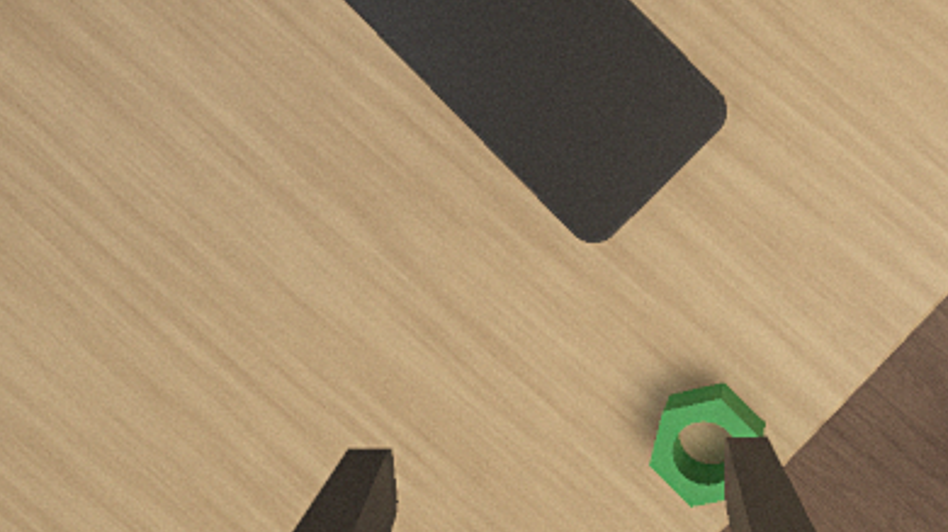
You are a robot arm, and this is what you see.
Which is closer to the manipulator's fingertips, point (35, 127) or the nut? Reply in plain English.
Go with the nut.
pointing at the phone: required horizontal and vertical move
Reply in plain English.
0.024 meters left and 0.033 meters up to line up with the phone.
